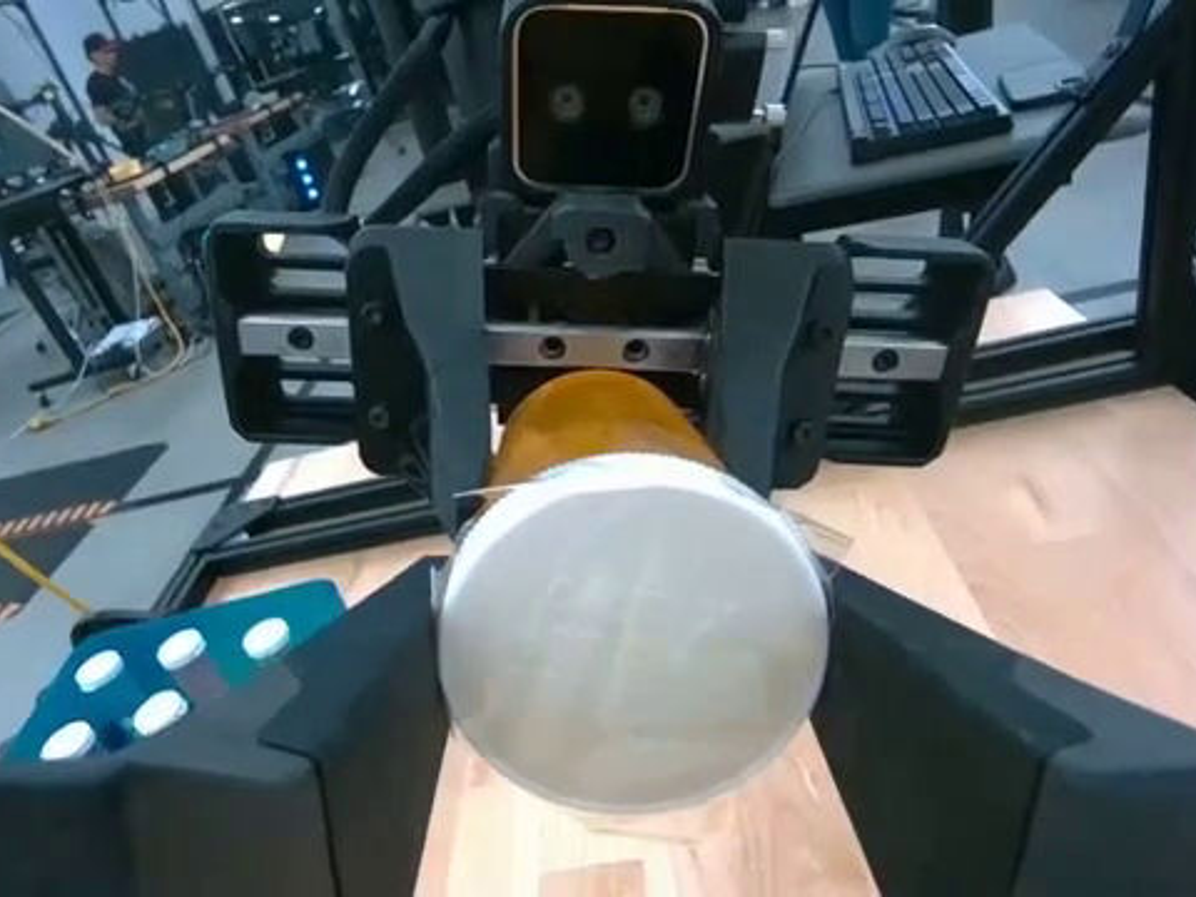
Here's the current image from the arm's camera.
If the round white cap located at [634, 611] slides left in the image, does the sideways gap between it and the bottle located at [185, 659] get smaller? Yes.
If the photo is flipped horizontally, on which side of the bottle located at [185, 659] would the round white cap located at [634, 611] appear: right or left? Left.
